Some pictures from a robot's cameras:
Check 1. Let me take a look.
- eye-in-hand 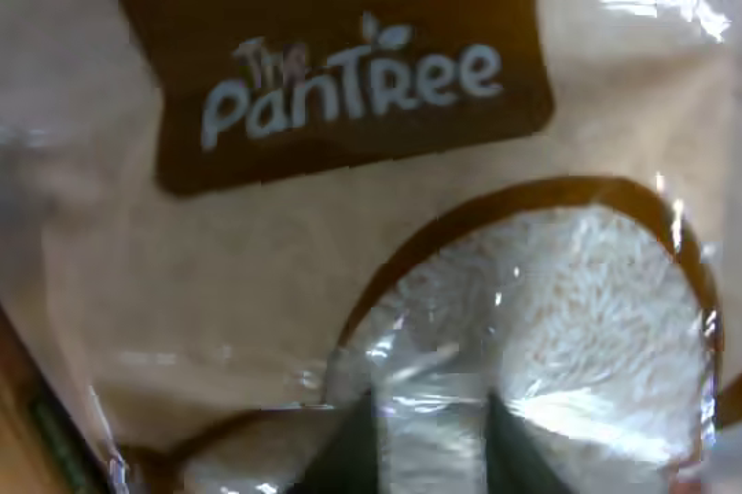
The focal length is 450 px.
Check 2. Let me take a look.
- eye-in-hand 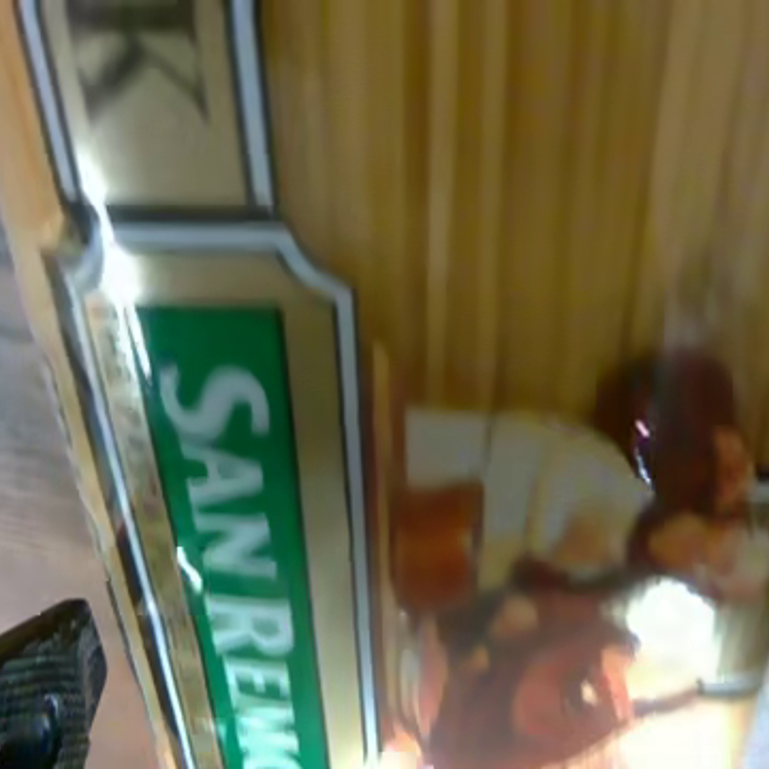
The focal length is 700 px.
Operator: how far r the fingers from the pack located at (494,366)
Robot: 52 mm
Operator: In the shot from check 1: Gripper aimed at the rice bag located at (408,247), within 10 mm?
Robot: No
